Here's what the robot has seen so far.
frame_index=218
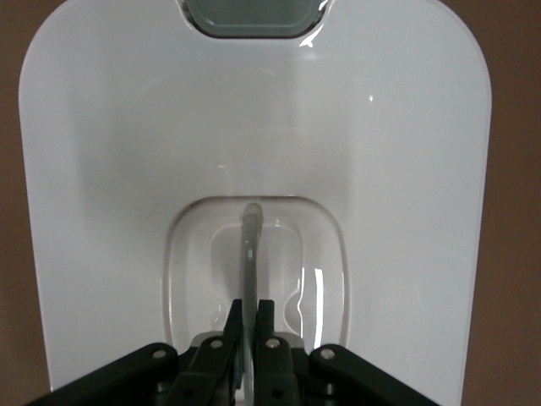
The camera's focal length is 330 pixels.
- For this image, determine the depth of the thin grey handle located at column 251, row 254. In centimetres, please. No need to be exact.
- 16 centimetres
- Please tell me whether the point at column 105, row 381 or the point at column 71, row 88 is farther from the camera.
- The point at column 71, row 88
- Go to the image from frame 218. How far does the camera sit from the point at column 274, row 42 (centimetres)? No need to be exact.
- 15 centimetres
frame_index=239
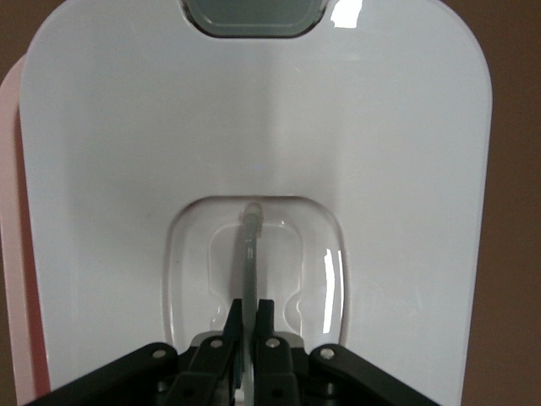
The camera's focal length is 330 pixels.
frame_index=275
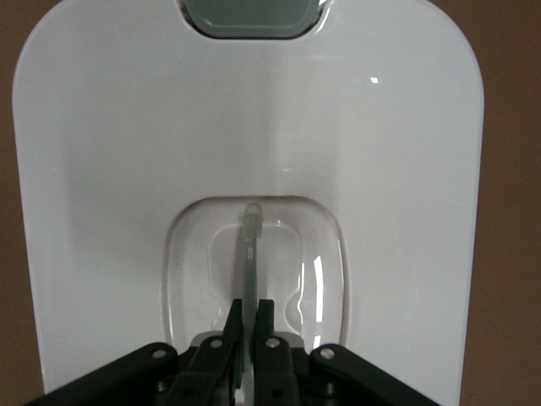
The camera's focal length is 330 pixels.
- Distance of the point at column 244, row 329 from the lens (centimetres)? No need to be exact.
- 15 centimetres
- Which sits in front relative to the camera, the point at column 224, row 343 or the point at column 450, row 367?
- The point at column 224, row 343
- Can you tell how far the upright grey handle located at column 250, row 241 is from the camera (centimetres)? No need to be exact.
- 16 centimetres
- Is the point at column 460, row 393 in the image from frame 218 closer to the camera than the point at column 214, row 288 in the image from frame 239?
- Nope
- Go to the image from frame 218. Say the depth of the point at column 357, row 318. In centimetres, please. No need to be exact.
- 18 centimetres
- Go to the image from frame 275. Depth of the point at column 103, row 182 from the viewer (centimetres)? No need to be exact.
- 16 centimetres
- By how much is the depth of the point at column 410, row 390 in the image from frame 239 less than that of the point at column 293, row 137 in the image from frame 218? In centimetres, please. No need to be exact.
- 6 centimetres
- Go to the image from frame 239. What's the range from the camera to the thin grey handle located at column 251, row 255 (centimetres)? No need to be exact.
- 15 centimetres
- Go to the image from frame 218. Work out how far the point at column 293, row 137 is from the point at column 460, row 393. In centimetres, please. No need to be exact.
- 18 centimetres
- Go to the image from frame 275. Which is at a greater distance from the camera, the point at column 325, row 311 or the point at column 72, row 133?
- The point at column 325, row 311
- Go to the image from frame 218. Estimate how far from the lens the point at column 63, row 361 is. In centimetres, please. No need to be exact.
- 17 centimetres
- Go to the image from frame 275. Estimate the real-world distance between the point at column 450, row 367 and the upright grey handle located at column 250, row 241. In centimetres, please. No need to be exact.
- 14 centimetres
